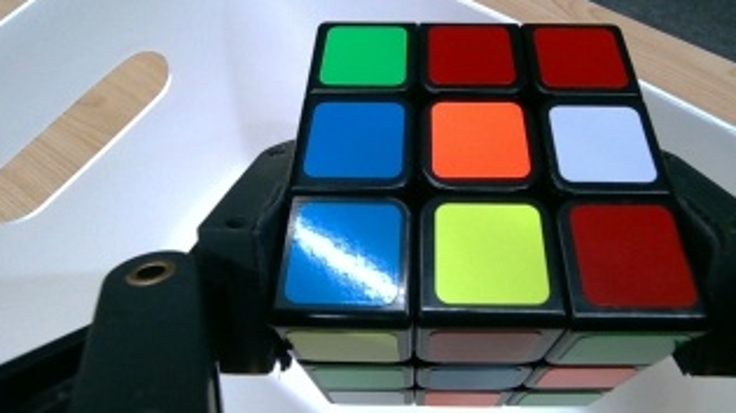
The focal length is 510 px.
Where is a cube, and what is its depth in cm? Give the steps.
Position in the image: (489, 178)
Endpoints: (288, 214), (676, 214)
Apparent span = 676 - 288 = 388 px
Physical span ~ 6.1 cm
Distance = focal length * physical span / apparent span = 510 * 6.1 / 388 = 8.0 cm
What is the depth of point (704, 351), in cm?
7.9
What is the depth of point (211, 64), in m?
0.223
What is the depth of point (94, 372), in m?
0.052
